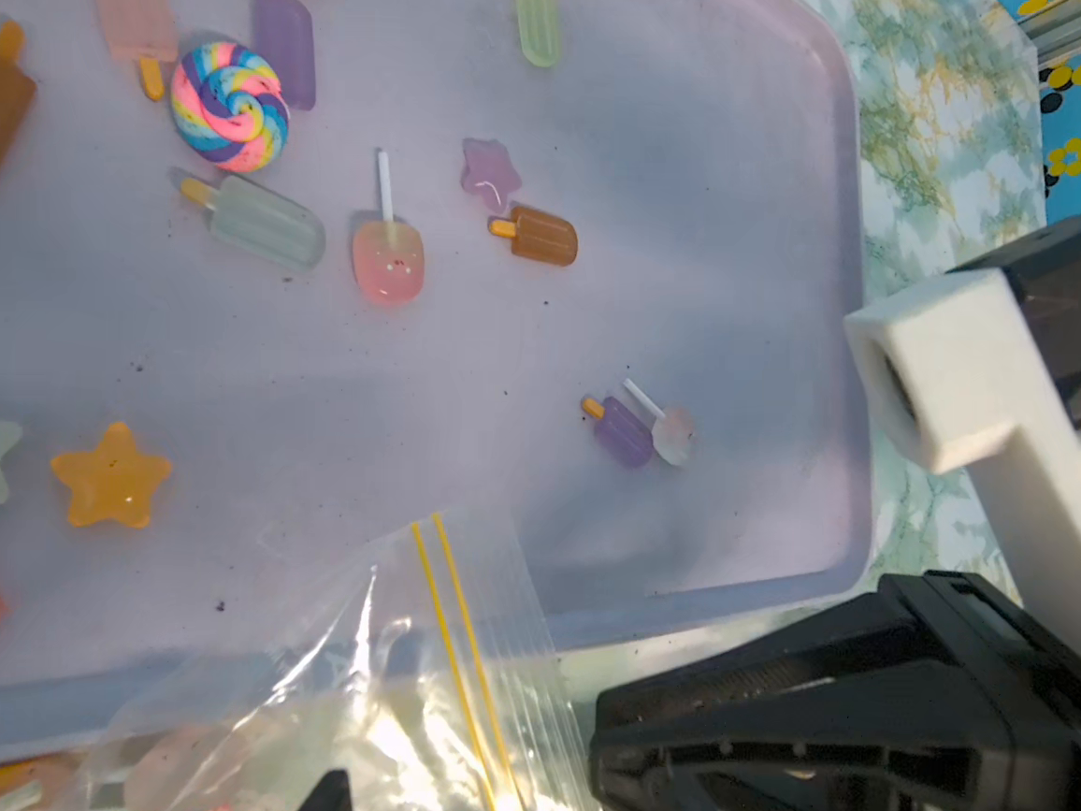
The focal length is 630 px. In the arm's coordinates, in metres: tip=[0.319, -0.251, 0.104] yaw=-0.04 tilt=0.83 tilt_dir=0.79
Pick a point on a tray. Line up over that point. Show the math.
Tray: at (50, 297)
Spot straight below the gripper: (299, 685)
Error right in the picture ~ -0.060 m
Error up in the picture ~ 0.087 m
Picture right, in the arm's axes = (cos(yaw), sin(yaw)) = (cos(-0.04), sin(-0.04)) = (0.999, -0.040)
Picture up, in the arm's axes = (-sin(yaw), cos(yaw)) = (0.040, 0.999)
Move = error right * picture right + error up * picture up = -0.060 * (0.999, -0.040) + 0.087 * (0.040, 0.999) = (-0.056, 0.089) m
Target = tip + move = (0.319, -0.251) + (-0.056, 0.089) = (0.263, -0.162) m
Distance to move = sqrt((-0.056)**2 + 0.089**2) = 0.105 m
Lined up already (within 0.02 m)? 0.105 >= 0.02, so no
